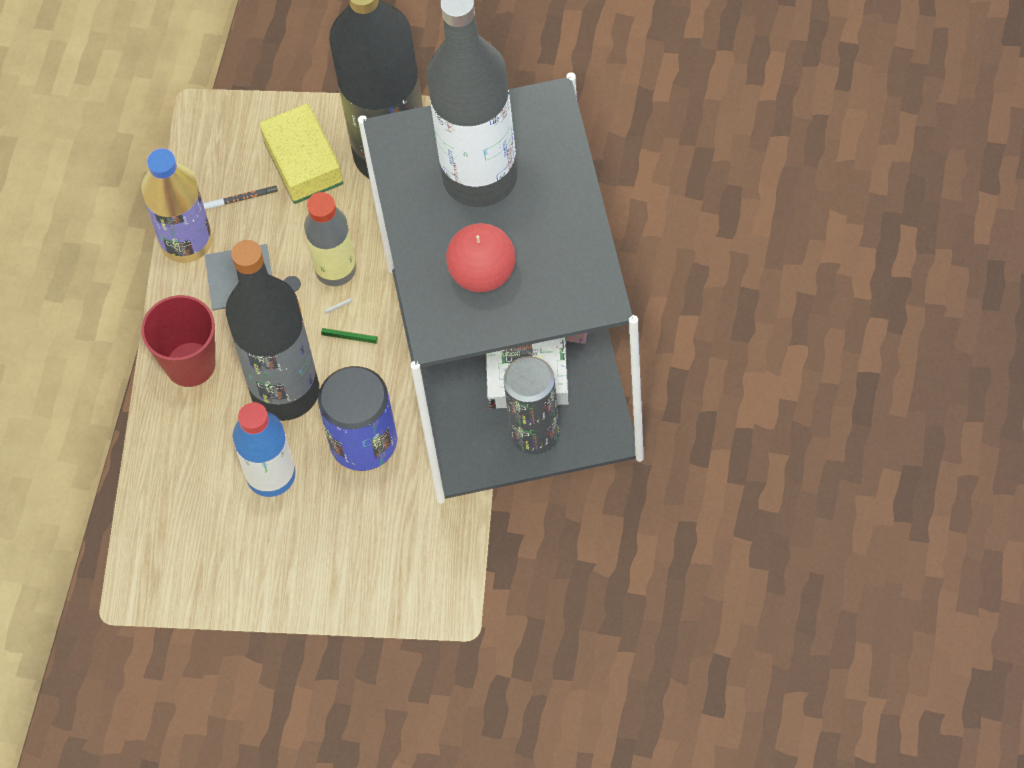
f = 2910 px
Question: The bottle at pixel 270,337 is how far from the camera? Roughly is fine.
Answer: It's about 3.0 m away.

Question: The can at pixel 357,418 is how far from the camera? Roughly is fine.
Answer: It's about 3.0 m away.

Question: The spot at 349,613 is how far from the camera? Roughly is fine.
Answer: It's about 3.1 m away.

Question: The spot at 230,348 is how far from the camera? Roughly is fine.
Answer: It's about 3.2 m away.

Question: The spot at 341,595 is how far from the camera? Roughly is fine.
Answer: It's about 3.1 m away.

Question: The spot at 699,685 is how far from the camera? Roughly is fine.
Answer: It's about 3.0 m away.

